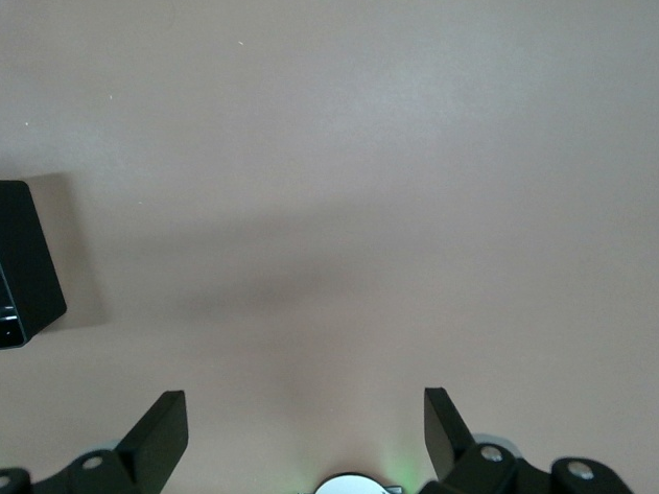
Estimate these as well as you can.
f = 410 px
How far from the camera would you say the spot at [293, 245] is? 62.9cm
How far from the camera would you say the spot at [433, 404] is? 13.7cm
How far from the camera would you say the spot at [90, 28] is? 57.0cm
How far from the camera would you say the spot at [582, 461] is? 9.7cm
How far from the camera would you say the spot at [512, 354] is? 65.2cm
